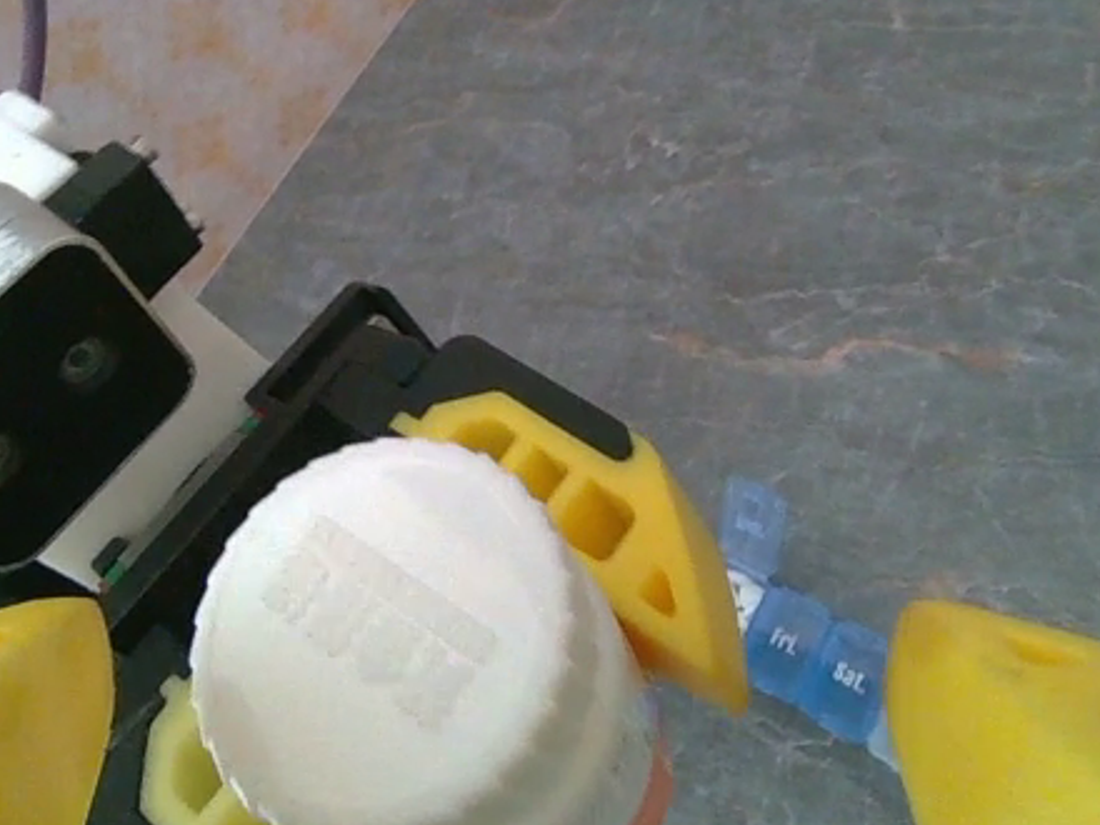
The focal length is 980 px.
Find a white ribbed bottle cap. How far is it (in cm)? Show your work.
Pixel: (406, 656)
Opposite edges: (227, 779), (566, 549)
Size in the image = sqrt((566 - 227)^2 + (779 - 549)^2) = 410 px
Actual size ≈ 3.9 cm
Distance = focal length * actual size / size in the image = 980 * 3.9 / 410 = 9.3 cm
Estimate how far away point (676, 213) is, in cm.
54.2
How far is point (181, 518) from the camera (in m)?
0.168
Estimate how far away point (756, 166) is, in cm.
52.7
